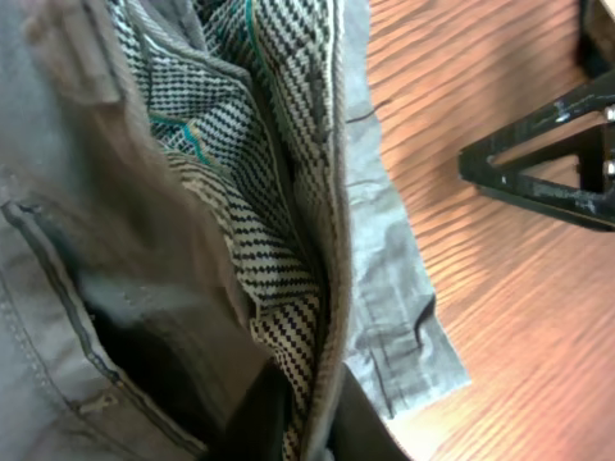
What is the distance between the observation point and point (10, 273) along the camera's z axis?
0.200 metres

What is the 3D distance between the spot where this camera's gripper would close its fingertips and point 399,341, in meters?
0.195

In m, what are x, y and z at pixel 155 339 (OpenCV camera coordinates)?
(-0.082, 0.059, 0.223)

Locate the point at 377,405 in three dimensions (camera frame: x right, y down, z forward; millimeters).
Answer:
(46, 114, 270)

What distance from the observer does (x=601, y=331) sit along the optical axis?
34.8 centimetres

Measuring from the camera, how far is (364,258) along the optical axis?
0.264 metres

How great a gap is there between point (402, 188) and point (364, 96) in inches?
2.51

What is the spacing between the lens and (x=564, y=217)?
0.602ft

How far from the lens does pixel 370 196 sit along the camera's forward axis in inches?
10.34

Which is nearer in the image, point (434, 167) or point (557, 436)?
point (434, 167)

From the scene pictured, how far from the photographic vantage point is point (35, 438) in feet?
0.693

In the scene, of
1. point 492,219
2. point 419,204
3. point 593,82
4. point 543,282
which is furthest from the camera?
point 543,282

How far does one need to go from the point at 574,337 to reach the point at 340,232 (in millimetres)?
334

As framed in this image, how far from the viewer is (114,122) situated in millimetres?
205

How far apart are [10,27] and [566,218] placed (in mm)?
268

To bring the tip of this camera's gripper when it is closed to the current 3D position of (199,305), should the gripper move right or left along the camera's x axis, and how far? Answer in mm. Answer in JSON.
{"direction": "left", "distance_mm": 57}

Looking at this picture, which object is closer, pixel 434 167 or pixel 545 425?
pixel 434 167

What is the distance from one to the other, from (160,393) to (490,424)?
0.800ft

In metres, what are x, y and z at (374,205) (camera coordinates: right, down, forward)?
(0.043, -0.016, 0.264)

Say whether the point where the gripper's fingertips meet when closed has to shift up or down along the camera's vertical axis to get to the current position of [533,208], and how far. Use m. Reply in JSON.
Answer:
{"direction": "up", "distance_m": 0.044}

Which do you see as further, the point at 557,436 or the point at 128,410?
the point at 557,436

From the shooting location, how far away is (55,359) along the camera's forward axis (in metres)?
0.208

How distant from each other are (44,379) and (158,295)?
6.8 centimetres

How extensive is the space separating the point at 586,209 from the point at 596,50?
0.219 metres

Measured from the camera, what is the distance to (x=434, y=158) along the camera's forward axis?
0.279m

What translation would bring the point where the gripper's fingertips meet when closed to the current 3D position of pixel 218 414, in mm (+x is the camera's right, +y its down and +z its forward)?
(-48, 67, 131)

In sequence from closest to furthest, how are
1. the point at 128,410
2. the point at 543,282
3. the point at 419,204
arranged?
the point at 128,410
the point at 419,204
the point at 543,282
